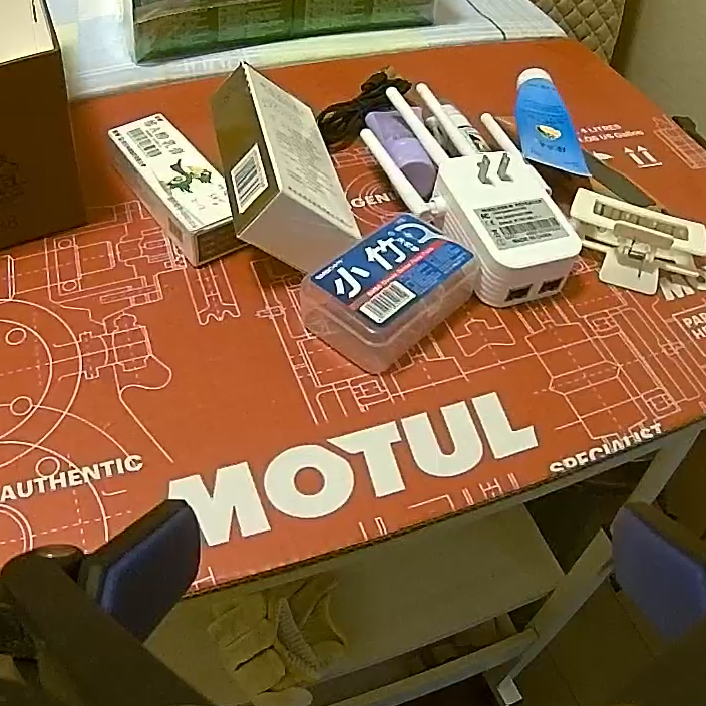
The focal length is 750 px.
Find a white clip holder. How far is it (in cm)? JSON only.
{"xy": [641, 225], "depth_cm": 44.0}
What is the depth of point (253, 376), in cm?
36.1
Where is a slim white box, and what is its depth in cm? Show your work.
Pixel: (169, 190)
Edges: (148, 207), (209, 162)
Span in the image = √((209 - 148)² + (207 - 162)²) = 76 px
Physical span ≈ 4.5 cm
Distance = focal length × physical span / span in the image = 750 × 4.5 / 76 = 44.4 cm
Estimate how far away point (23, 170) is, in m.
0.374
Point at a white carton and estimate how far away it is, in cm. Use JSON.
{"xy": [280, 180], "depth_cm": 36.3}
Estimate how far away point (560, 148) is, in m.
0.482
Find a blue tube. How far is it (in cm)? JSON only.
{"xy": [548, 124], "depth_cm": 50.4}
